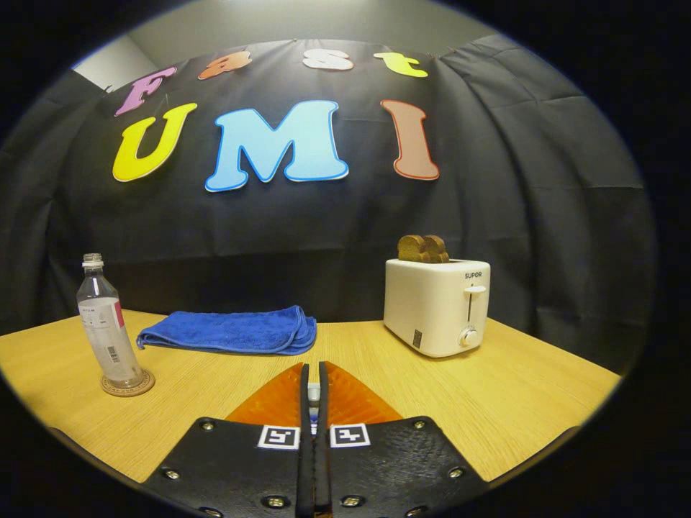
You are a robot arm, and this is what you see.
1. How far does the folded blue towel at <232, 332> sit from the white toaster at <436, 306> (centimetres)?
Around 36.1 centimetres, point to point.
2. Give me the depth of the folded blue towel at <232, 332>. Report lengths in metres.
The folded blue towel at <232, 332> sits about 0.378 metres away.
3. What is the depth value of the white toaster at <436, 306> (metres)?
About 0.309 metres.
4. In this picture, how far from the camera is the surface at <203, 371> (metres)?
Around 0.250 metres.
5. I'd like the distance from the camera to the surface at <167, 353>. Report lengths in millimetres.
275 millimetres.
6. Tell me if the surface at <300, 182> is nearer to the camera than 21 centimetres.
No.
